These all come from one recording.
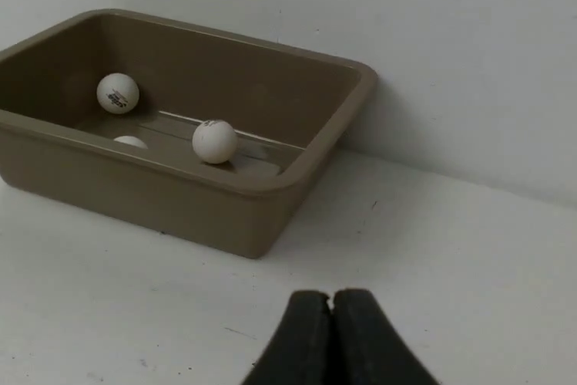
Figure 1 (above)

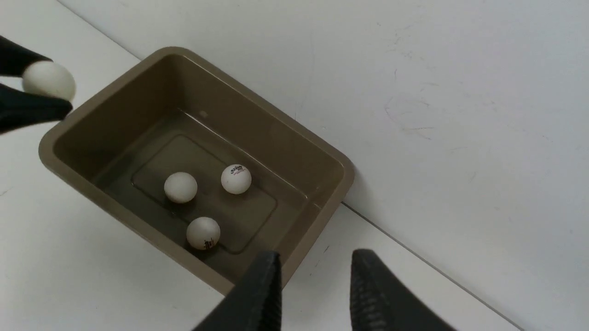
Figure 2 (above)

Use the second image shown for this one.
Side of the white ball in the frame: left.
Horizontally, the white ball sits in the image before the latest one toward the left.
